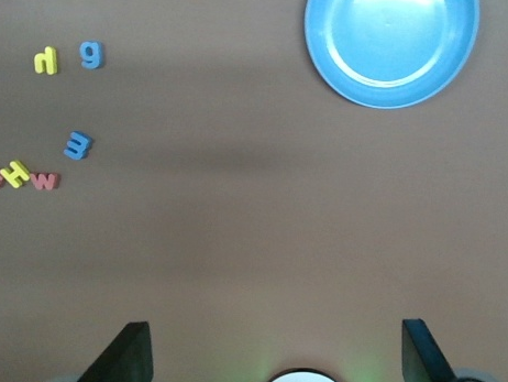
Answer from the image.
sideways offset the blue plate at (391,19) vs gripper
Right by 117 mm
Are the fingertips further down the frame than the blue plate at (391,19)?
Yes
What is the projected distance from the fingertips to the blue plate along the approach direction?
Approximately 365 mm
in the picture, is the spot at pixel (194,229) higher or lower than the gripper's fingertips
Higher
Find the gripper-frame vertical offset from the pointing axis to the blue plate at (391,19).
Up by 199 mm
